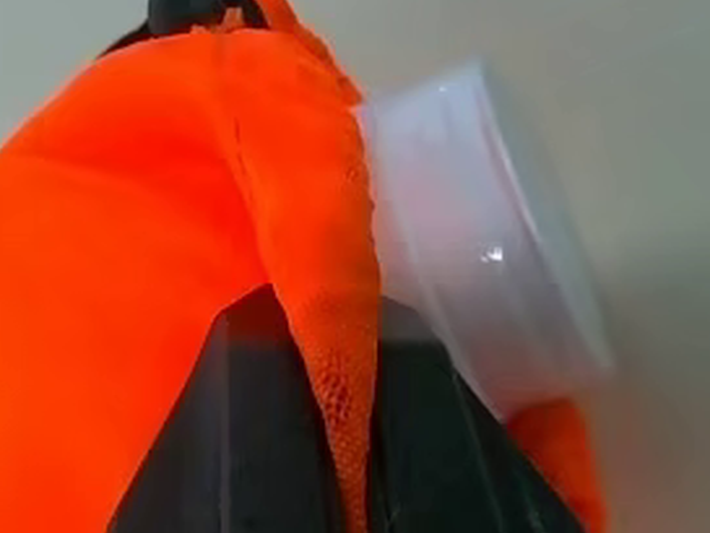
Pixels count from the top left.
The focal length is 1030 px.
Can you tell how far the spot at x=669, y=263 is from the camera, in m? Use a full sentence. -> Looking through the camera, the spot at x=669, y=263 is about 0.127 metres away.
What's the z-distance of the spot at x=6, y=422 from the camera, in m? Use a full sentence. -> The spot at x=6, y=422 has a depth from the camera of 0.108 metres.
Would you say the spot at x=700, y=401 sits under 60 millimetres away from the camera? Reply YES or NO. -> NO.
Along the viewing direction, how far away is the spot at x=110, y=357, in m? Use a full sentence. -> From where the picture was taken, the spot at x=110, y=357 is about 0.107 metres away.
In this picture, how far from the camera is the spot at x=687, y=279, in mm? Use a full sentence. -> The estimated depth of the spot at x=687, y=279 from the camera is 125 millimetres.
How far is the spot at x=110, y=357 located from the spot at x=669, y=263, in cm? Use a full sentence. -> The segment joining the spot at x=110, y=357 and the spot at x=669, y=263 has a length of 6.6 centimetres.
